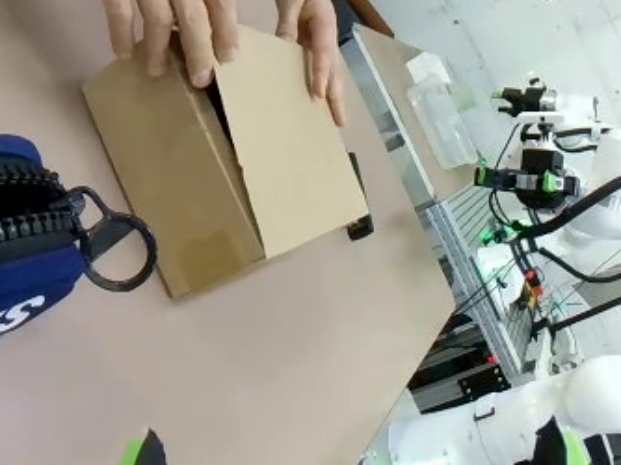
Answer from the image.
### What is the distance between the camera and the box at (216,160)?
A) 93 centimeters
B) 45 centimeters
B)

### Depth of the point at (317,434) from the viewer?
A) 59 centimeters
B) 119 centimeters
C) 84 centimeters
A)

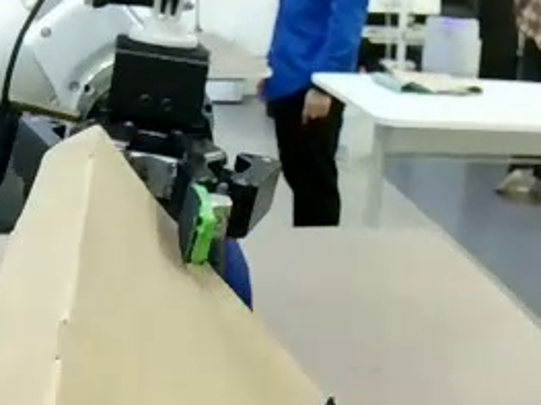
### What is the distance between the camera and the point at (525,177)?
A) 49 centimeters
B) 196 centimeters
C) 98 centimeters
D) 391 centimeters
D)

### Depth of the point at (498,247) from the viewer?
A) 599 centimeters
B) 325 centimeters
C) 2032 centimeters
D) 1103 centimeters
B)

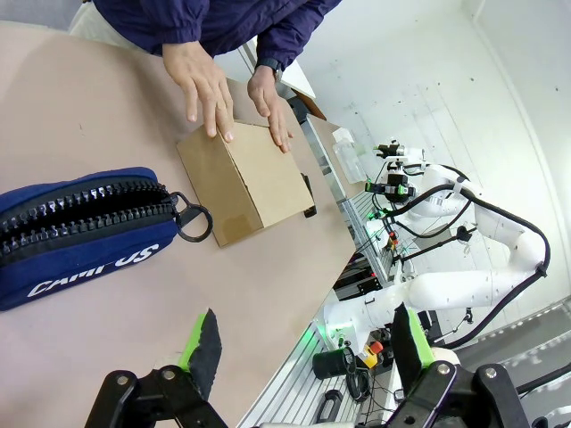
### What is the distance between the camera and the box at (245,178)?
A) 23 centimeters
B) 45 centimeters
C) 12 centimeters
B)

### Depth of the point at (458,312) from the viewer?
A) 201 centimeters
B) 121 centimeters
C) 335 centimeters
C)

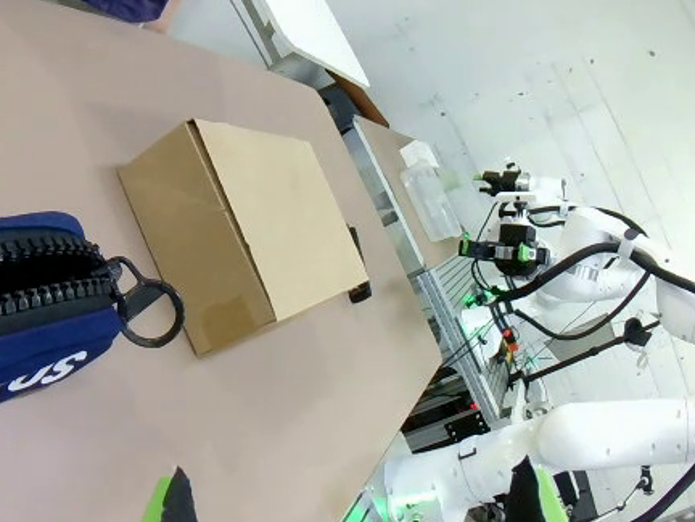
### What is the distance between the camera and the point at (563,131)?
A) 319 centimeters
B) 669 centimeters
A)

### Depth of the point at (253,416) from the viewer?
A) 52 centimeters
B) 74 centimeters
A)

